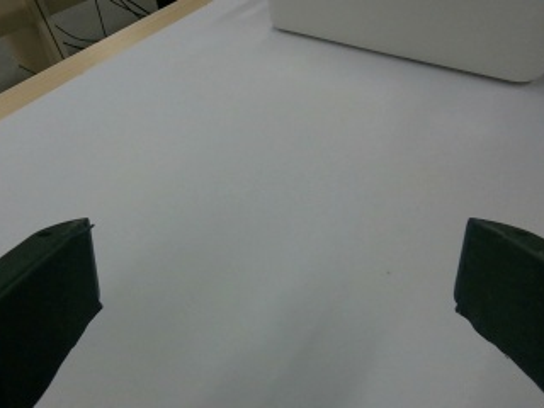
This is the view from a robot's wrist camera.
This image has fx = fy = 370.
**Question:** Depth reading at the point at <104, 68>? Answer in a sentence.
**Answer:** The point at <104, 68> is at a depth of 381 millimeters.

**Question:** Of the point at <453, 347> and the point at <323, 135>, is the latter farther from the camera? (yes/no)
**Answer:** yes

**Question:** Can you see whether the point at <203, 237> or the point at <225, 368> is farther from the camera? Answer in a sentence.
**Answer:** Checking the point at <203, 237> against the point at <225, 368>, the farther from the camera turns out to be the point at <203, 237>.

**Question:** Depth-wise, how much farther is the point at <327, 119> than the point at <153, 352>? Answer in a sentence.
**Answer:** The point at <327, 119> sits deeper in the scene than the point at <153, 352>, by 124 millimeters.

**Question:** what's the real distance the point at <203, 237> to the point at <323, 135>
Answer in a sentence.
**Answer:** A straight line from the point at <203, 237> to the point at <323, 135> would be 128 millimeters long.

